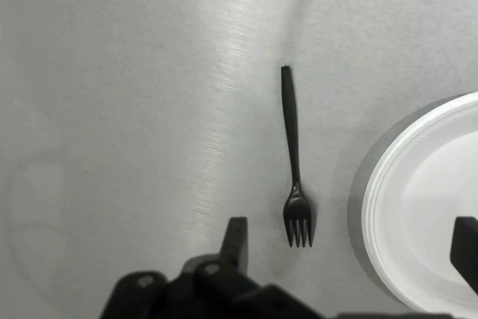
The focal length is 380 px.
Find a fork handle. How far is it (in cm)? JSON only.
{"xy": [286, 71], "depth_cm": 33.1}
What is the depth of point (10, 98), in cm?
38.9
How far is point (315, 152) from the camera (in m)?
0.356
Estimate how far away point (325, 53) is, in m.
0.327
